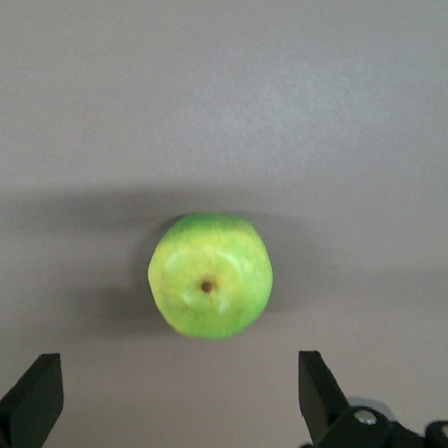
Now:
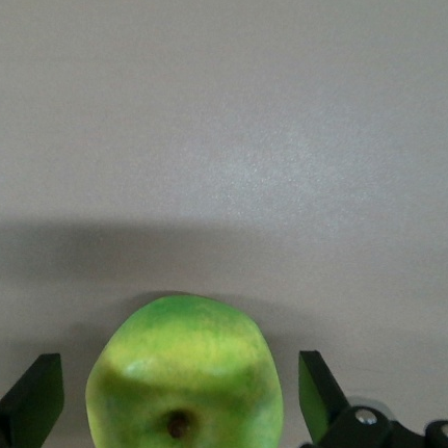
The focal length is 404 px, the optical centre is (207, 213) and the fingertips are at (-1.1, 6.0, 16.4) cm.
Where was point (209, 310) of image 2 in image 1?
[219, 218]
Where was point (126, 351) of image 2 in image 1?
[170, 246]
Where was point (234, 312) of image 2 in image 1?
[236, 218]
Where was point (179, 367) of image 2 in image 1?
[203, 250]
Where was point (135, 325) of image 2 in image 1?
[173, 231]
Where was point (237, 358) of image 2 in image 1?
[238, 242]
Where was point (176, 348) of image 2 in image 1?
[200, 239]
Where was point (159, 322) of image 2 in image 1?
[188, 227]
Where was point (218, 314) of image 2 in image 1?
[225, 219]
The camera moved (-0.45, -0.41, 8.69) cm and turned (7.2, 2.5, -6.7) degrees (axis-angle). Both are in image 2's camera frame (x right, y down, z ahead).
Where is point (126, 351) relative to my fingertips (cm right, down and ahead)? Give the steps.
Match in image 1: (170, 246)
Lens distortion: small
With the camera's turn undone = (170, 246) rotated by (-7.2, -2.5, 6.7) degrees = (145, 292)
Shift in y = 292 - 351 = -59 px
Pixels from centre = 292 - 213 = 79 px
Depth = (focal length · move down - pixels from centre · move ahead) / shift = (404 · (-0.41) - 79 · 8.69) / (-59) = (-165.64 - 686.51) / (-59) = -852.15 / (-59) = 14.4 cm
Right of the camera = (x - centre x) · depth / focal length = (126 - 207) · 14.4 / 404 = -2.9 cm
Down from the camera = (y - centre y) · depth / focal length = (351 - 213) · 14.4 / 404 = 4.9 cm
From the fingertips = (right, down, depth) - fingertips = (-2.9, 4.9, 14.4) - (-1.1, 6.0, 16.4) = (-1.8, -1.1, -2.0) cm
Is that point where the fingertips would close? maybe
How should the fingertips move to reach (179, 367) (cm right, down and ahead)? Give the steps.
Match in image 1: (203, 250)
Lens distortion: small
With the camera's turn undone = (203, 250) rotated by (-7.2, -2.5, 6.7) degrees = (178, 300)
Shift in y = 300 - 367 = -67 px
Pixels from centre = 300 - 213 = 87 px
Depth = (focal length · move down - pixels from centre · move ahead) / shift = (404 · (-0.41) - 87 · 8.69) / (-67) = (-165.64 - 756.03) / (-67) = -921.67 / (-67) = 13.8 cm
Right of the camera = (x - centre x) · depth / focal length = (179 - 207) · 13.8 / 404 = -1.0 cm
Down from the camera = (y - centre y) · depth / focal length = (367 - 213) · 13.8 / 404 = 5.3 cm
From the fingertips = (right, down, depth) - fingertips = (-1.0, 5.3, 13.8) - (-1.1, 6.0, 16.4) = (0.1, -0.7, -2.6) cm
Is that point where the fingertips would close? yes
